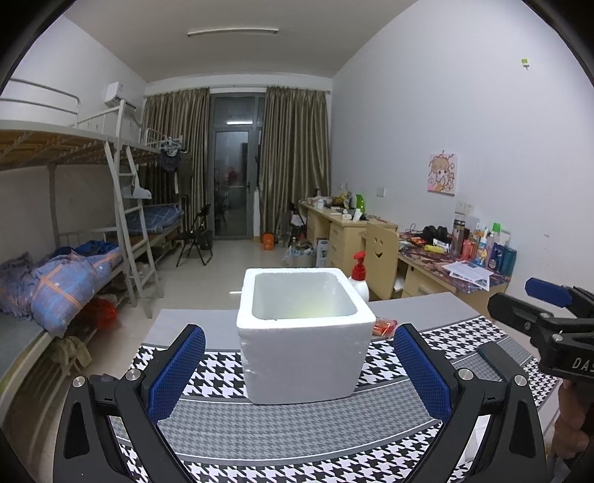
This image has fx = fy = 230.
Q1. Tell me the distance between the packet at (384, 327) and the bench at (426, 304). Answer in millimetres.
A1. 242

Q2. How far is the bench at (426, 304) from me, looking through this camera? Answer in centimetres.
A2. 61.2

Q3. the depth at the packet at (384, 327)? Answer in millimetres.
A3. 474

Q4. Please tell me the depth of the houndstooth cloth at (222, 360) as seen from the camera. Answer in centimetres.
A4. 38.6

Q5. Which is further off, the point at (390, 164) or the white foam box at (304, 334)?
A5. point at (390, 164)

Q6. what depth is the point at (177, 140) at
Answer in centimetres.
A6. 284.1

